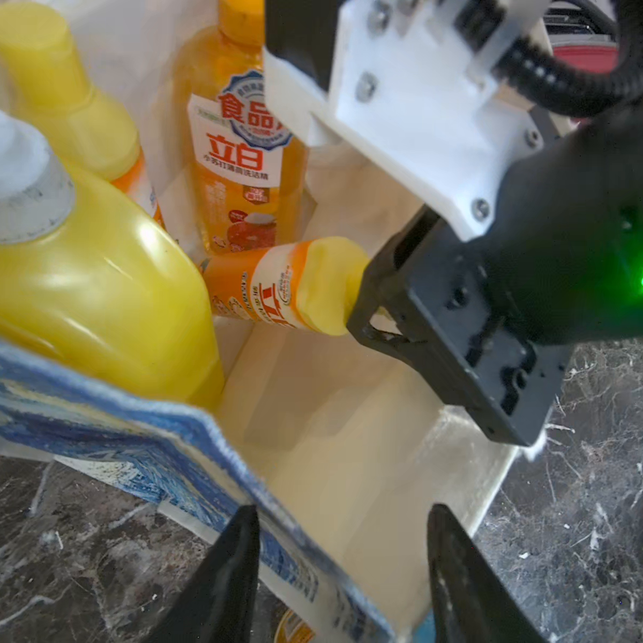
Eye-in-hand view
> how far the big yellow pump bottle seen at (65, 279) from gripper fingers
10.8 cm.
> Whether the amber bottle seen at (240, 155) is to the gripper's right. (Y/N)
N.
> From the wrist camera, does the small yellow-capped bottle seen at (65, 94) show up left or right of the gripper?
Left.
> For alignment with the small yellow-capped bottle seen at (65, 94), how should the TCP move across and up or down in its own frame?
Left 10.7 cm, up 9.9 cm.
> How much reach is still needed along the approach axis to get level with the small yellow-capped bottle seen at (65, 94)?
9.9 cm.
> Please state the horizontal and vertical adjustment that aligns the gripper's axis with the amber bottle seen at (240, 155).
Left 6.5 cm, up 7.2 cm.
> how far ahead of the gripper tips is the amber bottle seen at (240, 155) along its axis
18.9 cm.
